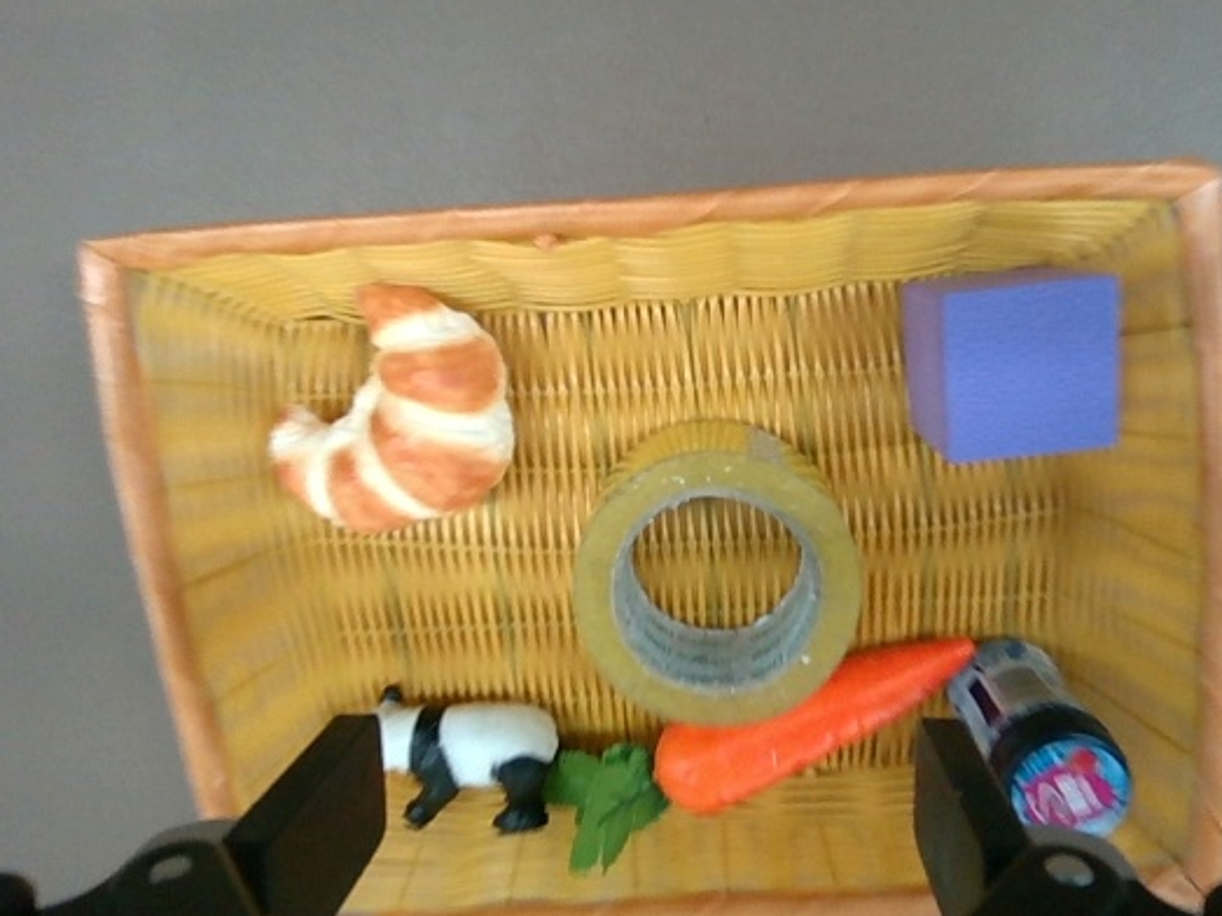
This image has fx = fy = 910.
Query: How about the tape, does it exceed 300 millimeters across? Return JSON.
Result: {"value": false}
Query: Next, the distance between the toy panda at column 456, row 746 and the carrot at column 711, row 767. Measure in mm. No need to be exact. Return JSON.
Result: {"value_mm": 106}
